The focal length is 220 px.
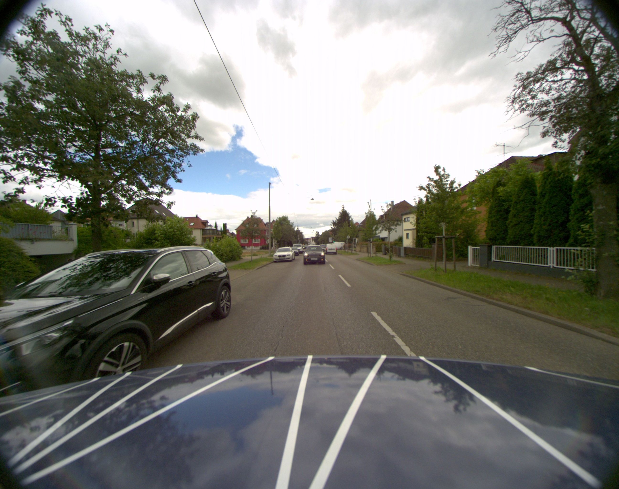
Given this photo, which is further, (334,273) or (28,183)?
(334,273)

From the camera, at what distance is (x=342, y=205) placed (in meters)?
78.7

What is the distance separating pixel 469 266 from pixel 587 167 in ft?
32.4

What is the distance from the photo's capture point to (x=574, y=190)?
7.53 meters

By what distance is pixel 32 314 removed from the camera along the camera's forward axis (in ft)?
7.59

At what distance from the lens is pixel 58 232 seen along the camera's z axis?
13.4m

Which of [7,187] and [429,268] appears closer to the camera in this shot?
[7,187]

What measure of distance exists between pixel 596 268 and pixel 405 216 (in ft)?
123

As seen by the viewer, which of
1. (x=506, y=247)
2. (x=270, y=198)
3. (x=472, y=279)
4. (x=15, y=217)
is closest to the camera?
(x=472, y=279)

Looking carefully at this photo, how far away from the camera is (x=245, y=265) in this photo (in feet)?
58.1

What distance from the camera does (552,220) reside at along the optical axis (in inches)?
321

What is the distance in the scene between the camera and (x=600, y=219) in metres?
4.63

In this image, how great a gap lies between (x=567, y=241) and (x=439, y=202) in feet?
14.6

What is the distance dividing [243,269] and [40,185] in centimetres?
1136

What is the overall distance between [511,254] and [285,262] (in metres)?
16.8

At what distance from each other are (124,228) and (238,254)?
18.8 m

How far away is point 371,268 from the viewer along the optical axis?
14904mm

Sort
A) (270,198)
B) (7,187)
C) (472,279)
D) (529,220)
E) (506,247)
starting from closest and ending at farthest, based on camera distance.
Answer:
(7,187)
(472,279)
(529,220)
(506,247)
(270,198)

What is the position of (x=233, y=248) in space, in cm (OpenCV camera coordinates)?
(-792, 12, 2220)

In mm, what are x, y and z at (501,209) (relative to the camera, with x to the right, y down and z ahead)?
(9287, -1811, 10561)

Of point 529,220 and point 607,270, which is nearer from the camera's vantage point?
point 607,270

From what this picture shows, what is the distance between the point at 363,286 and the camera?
8.52 metres

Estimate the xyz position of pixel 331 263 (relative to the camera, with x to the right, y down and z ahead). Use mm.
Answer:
(1808, 1452, 19060)
